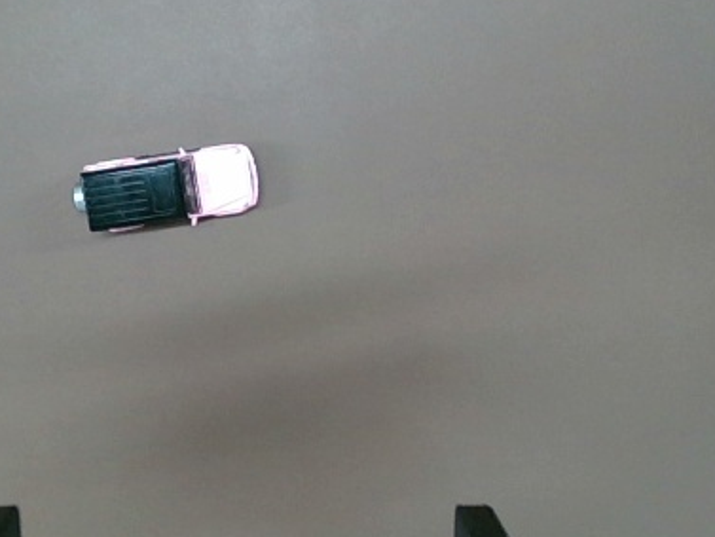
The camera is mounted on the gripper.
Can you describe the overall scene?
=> The camera looks down on a plain grey-brown surface with soft shadows across it. A toy vehicle with a dark roof and a pale pink hood sits in the upper left. Two dark gripper tips show at the bottom edge.
Now determine: pixel column 255, row 420 or the toy at pixel column 164, row 188, which is farther from the camera? Format: JSON
=> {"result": "pixel column 255, row 420"}
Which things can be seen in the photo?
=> A toy vehicle, gripper tips, a plain surface
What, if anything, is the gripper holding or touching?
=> Nothing visible
